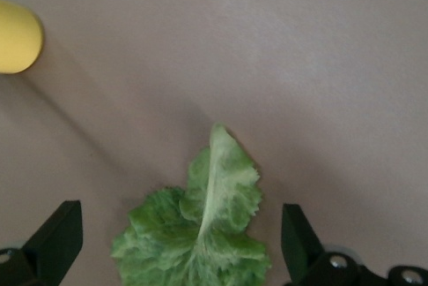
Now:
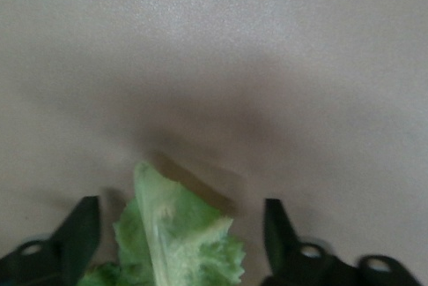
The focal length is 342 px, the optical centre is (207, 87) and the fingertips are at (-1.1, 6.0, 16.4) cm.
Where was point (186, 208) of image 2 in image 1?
[235, 156]
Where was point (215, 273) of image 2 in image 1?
[241, 204]
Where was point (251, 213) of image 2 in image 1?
[270, 179]
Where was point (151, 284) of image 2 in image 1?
[202, 201]
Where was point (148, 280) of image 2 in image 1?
[201, 199]
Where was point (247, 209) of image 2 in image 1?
[268, 176]
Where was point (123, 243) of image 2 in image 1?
[192, 174]
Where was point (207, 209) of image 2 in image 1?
[246, 160]
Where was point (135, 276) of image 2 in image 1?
[193, 196]
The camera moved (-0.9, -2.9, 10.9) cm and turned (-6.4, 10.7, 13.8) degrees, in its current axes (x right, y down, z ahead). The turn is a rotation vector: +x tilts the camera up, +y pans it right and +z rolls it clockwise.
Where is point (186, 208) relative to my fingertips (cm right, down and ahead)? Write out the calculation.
Match in image 1: (235, 156)
Lens distortion: small
With the camera's turn undone = (235, 156) rotated by (6.4, -10.7, -13.8) degrees = (182, 116)
Parallax in y = 116 - 208 = -92 px
Pixels from centre = 116 - 87 = 29 px
Depth = (focal length × move down - pixels from centre × move ahead) / parallax = (342 × (-2.9) - 29 × 10.9) / (-92) = (-991.8 - 316.1) / (-92) = -1307.9 / (-92) = 14.2 cm
Right of the camera = (x - centre x) × depth / focal length = (186 - 207) × 14.2 / 342 = -0.9 cm
Down from the camera = (y - centre y) × depth / focal length = (208 - 87) × 14.2 / 342 = 5.0 cm
Offset = (right, down, depth) - fingertips = (-0.9, 5.0, 14.2) - (-1.1, 6.0, 16.4) = (0.2, -1.0, -2.2) cm
If I closed now, would that point be between the fingertips? maybe
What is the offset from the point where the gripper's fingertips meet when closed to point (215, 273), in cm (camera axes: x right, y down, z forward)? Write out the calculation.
Match in image 1: (241, 204)
Lens distortion: small
With the camera's turn undone = (241, 204) rotated by (6.4, -10.7, -13.8) degrees = (199, 159)
Parallax in y = 159 - 273 = -114 px
Pixels from centre = 159 - 87 = 72 px
Depth = (focal length × move down - pixels from centre × move ahead) / parallax = (342 × (-2.9) - 72 × 10.9) / (-114) = (-991.8 - 784.8) / (-114) = -1776.6 / (-114) = 15.6 cm
Right of the camera = (x - centre x) × depth / focal length = (215 - 207) × 15.6 / 342 = 0.4 cm
Down from the camera = (y - centre y) × depth / focal length = (273 - 87) × 15.6 / 342 = 8.5 cm
Offset = (right, down, depth) - fingertips = (0.4, 8.5, 15.6) - (-1.1, 6.0, 16.4) = (1.5, 2.5, -0.8) cm
If I closed now, would that point be between the fingertips? no
